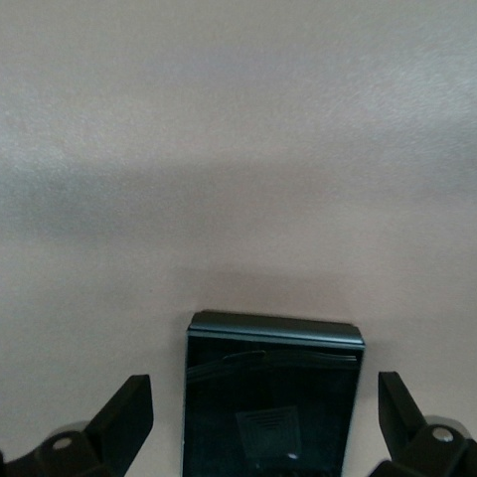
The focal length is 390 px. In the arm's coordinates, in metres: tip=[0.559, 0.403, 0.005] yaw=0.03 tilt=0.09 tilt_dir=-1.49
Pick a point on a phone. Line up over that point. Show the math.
Phone: at (271, 407)
Spot straight below the gripper: (265, 380)
Offset right in the image ≈ 0.003 m
Offset up in the image ≈ -0.009 m
Image right, in the arm's axes = (cos(yaw), sin(yaw)) = (cos(0.03), sin(0.03)) = (1.000, 0.030)
Image up, in the arm's axes = (-sin(yaw), cos(yaw)) = (-0.030, 1.000)
Move = offset right × image right + offset up × image up = 0.003 × (1.000, 0.030) + (-0.009) × (-0.030, 1.000) = (0.003, -0.009) m
New position = tip + move = (0.559, 0.403) + (0.003, -0.009) = (0.562, 0.394) m
Distance to move = √(0.003² + (-0.009)²) = 0.009 m
Already lined up (within 0.02 m)? 0.009 < 0.02, so yes
